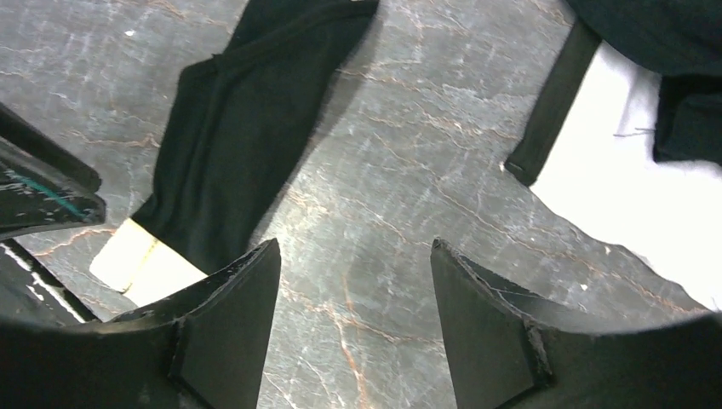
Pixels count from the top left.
How much more must the gripper move forward for its fingers to be level with the black cloth seen at (247, 106) in cm? 10.8
Check: the black cloth seen at (247, 106) lies to the left of the end effector? yes
